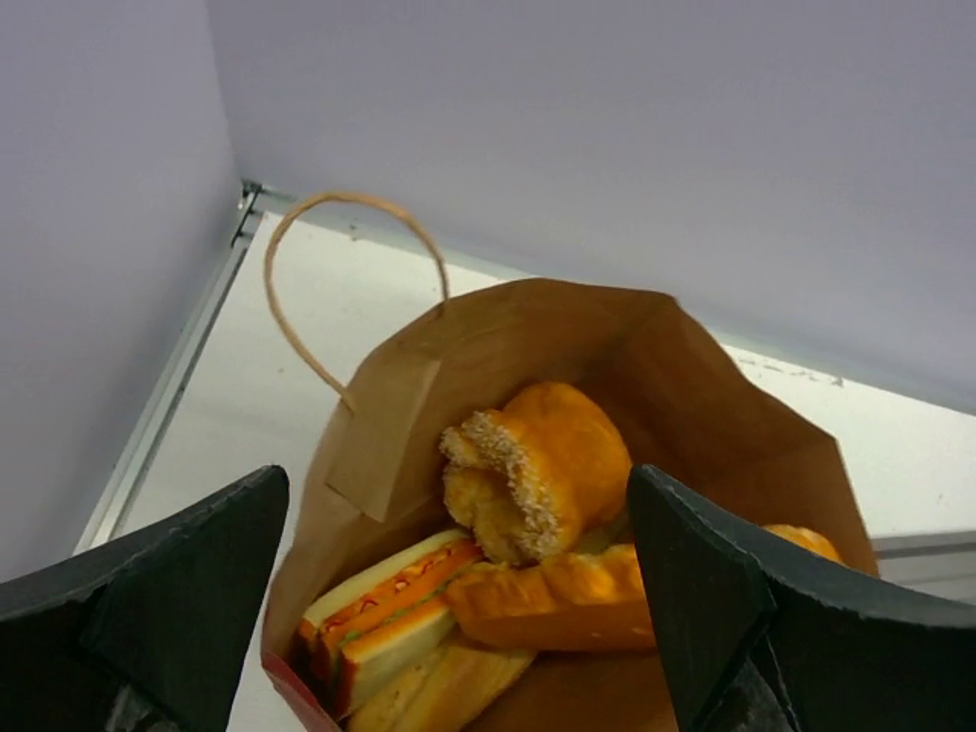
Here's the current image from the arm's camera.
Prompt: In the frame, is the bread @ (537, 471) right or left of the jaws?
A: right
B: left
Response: A

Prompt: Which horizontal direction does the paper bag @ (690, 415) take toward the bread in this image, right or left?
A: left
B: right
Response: A

